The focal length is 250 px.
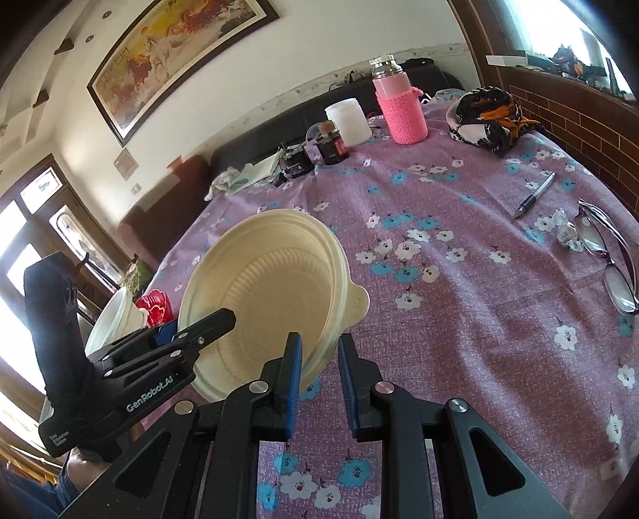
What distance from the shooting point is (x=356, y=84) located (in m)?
1.196

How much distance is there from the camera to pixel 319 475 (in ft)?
0.410

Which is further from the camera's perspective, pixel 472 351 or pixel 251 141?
pixel 251 141

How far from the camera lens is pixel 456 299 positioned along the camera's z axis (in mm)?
173

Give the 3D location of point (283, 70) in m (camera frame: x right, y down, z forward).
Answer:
(-0.227, -1.463, 1.292)

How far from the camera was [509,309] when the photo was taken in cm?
14.4

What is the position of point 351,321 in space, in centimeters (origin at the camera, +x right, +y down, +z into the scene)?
(1.9, 2.5, 12.7)

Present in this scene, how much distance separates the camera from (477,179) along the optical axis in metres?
0.258

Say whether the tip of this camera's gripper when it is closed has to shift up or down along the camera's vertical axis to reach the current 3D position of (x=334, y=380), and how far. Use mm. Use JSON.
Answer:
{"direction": "down", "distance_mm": 45}

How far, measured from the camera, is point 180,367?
11.4cm

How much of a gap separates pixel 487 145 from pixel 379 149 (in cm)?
21.9

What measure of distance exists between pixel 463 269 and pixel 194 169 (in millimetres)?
2035

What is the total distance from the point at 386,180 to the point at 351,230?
0.112 metres

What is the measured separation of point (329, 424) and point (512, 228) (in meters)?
0.244

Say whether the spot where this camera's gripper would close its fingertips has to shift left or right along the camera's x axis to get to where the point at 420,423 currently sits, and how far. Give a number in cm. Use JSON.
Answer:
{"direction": "right", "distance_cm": 3.0}

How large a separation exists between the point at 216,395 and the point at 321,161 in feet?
1.672

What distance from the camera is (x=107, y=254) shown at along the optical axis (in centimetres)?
245.6

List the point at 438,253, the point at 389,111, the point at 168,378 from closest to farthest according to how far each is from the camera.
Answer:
the point at 168,378 < the point at 438,253 < the point at 389,111

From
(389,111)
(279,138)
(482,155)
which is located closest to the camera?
(482,155)

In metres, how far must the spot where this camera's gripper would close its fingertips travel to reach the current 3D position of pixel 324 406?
0.071

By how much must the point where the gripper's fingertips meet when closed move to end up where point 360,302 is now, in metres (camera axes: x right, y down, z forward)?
(0.024, -0.022, 0.003)

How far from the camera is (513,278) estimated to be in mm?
157

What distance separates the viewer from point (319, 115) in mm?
1352

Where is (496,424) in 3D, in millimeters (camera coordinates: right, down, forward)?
(112, 92, 98)

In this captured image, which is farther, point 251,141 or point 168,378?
point 251,141

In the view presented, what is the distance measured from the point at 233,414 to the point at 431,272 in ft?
0.634

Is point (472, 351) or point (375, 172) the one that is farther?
point (375, 172)
